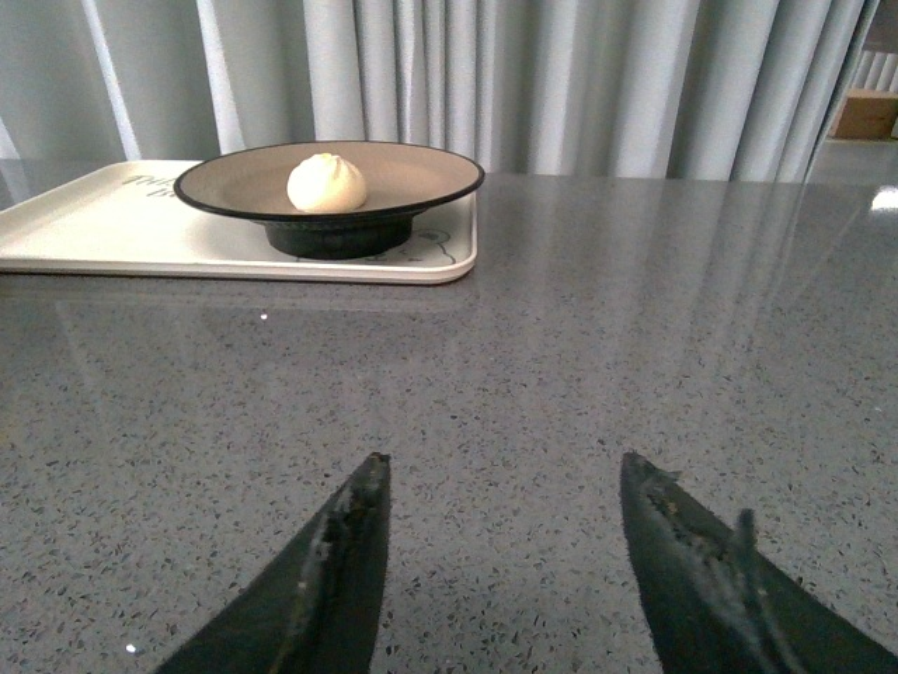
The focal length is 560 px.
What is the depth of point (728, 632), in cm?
6.7
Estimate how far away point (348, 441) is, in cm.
23.9
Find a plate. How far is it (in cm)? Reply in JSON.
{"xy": [413, 179], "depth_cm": 47.4}
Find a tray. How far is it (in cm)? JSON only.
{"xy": [117, 221], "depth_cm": 47.8}
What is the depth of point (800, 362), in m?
0.299
